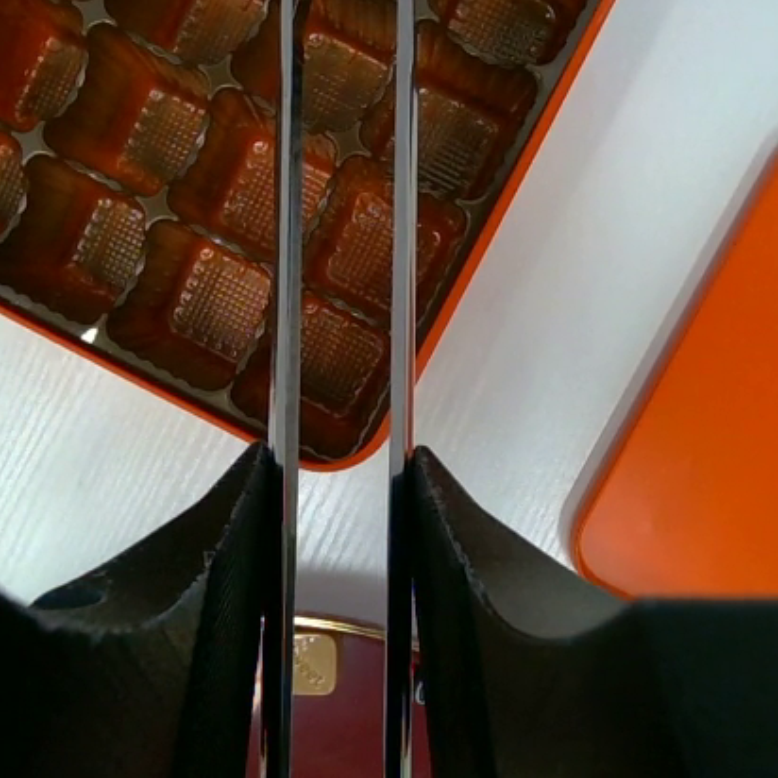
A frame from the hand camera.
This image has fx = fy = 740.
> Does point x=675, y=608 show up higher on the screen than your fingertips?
No.
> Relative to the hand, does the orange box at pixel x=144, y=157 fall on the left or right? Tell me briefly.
For alignment with the orange box at pixel x=144, y=157, the direction of travel is left.
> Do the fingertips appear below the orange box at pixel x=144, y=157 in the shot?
Yes.
